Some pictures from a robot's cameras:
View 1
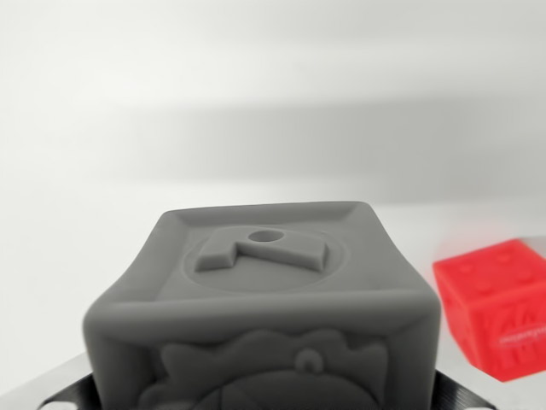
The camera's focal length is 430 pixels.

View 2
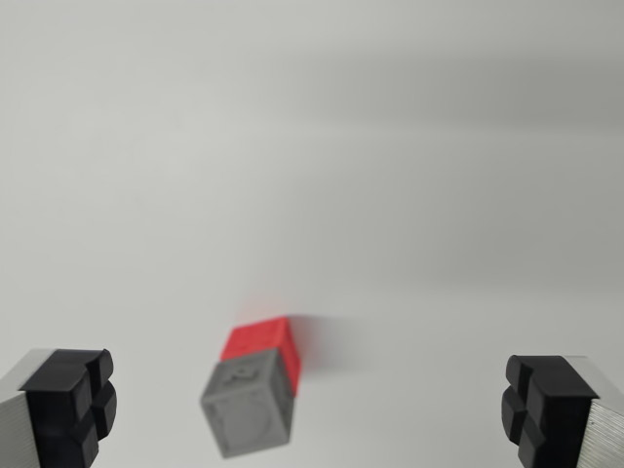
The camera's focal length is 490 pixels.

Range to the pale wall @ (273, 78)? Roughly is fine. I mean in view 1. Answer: About 245 millimetres
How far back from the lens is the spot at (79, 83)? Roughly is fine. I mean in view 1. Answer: About 248 millimetres
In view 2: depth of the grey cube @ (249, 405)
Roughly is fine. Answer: About 364 millimetres
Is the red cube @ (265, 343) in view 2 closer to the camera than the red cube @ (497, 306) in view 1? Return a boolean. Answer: False
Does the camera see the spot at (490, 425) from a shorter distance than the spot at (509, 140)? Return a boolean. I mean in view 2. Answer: False
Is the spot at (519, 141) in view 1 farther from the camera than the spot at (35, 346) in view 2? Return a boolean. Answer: False
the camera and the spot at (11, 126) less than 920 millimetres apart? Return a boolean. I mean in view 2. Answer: True
